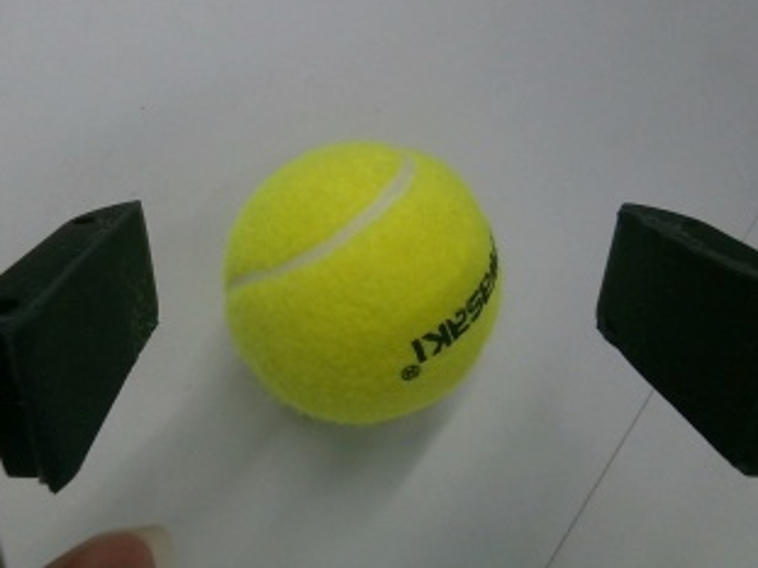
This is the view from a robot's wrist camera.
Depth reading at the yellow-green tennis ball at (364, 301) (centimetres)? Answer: 10.1 cm
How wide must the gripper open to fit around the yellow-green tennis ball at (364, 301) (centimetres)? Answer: 6.0 cm
